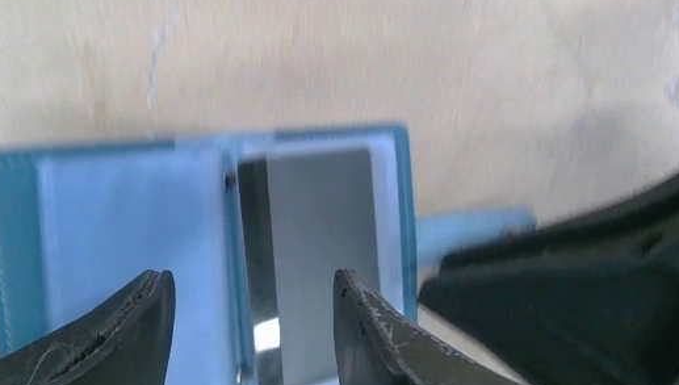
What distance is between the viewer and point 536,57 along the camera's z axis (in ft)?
0.881

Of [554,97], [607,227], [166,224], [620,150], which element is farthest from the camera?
[620,150]

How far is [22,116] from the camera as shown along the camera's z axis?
166 millimetres

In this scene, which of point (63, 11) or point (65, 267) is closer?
point (65, 267)

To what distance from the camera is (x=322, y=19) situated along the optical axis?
0.214 m

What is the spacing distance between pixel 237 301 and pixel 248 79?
7.9cm

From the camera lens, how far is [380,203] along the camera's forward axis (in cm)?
22.2

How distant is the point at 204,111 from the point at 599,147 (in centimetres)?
20.2

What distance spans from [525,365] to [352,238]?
0.239ft

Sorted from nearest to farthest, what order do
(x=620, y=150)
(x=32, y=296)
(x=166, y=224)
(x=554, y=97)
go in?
(x=32, y=296)
(x=166, y=224)
(x=554, y=97)
(x=620, y=150)

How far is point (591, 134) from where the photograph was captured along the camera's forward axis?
0.953 feet

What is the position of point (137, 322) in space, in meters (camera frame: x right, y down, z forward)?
(-0.038, 0.024, 0.102)

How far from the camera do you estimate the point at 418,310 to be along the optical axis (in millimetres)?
242

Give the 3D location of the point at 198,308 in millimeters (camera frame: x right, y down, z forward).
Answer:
(-45, 37, 177)

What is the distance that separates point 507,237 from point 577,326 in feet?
0.139

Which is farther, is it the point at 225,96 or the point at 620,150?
the point at 620,150

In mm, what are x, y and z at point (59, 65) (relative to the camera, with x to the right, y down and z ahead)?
(-89, -40, 170)

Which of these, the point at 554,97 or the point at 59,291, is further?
the point at 554,97

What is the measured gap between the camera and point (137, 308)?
0.353 ft

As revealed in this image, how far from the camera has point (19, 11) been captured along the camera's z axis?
16.3 cm

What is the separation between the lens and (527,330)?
0.192 m

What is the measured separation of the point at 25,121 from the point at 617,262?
180mm

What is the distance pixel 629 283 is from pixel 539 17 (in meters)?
0.145
